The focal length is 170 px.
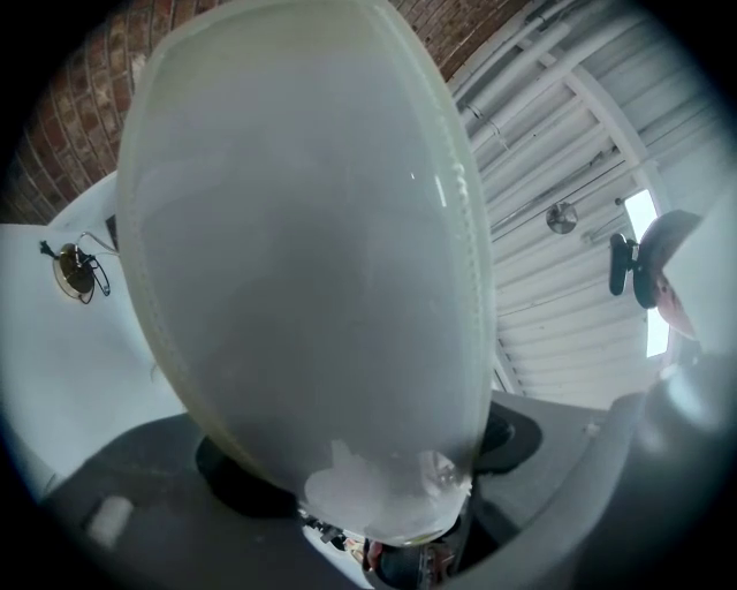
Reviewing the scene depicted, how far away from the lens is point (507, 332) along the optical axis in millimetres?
1515

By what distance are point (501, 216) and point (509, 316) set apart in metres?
0.95

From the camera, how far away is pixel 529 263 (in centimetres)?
112.5

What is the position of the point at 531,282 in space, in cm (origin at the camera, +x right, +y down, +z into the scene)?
(136.6, -12.2, 117.3)

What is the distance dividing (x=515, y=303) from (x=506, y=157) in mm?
1236

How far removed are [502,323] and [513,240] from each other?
840mm

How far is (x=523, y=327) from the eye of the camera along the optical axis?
137.3 cm

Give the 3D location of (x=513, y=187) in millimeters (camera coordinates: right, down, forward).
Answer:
(1052, -819, 950)

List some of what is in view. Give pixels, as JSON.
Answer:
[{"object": "board", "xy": [301, 255]}]

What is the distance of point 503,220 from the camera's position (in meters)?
1.13

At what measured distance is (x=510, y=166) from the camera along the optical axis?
2.873ft

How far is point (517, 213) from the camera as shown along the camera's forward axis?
102.7 cm

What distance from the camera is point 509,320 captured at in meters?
1.46

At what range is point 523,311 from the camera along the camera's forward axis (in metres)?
1.32
